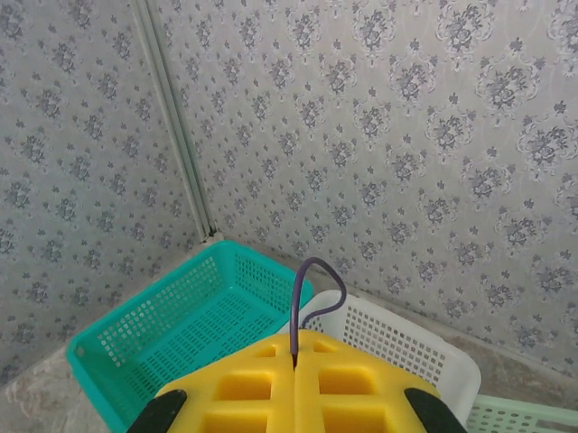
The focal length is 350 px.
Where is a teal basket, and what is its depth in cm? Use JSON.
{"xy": [226, 299], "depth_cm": 74.8}
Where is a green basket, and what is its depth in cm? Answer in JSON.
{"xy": [492, 415], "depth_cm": 45.5}
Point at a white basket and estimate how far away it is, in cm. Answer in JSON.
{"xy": [364, 325], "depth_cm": 57.2}
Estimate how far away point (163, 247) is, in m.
0.92
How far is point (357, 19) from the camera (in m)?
0.48
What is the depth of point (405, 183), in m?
0.57
